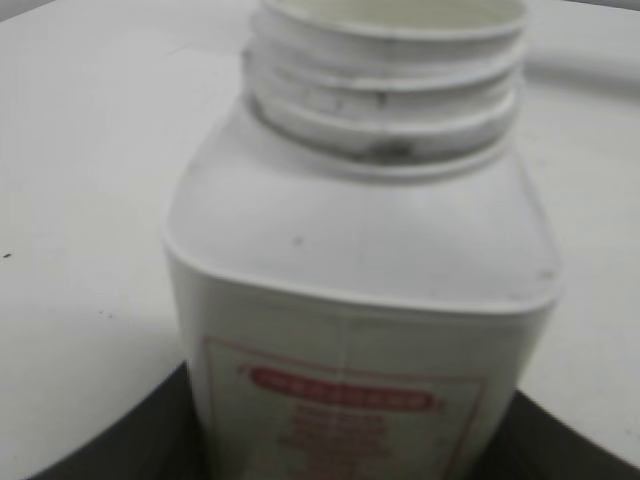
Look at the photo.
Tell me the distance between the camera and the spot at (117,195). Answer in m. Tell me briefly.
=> Estimated at 0.232 metres.
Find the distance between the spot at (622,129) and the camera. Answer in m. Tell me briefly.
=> It's 0.323 metres away.
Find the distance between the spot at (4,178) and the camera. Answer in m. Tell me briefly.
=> I'd estimate 0.237 metres.
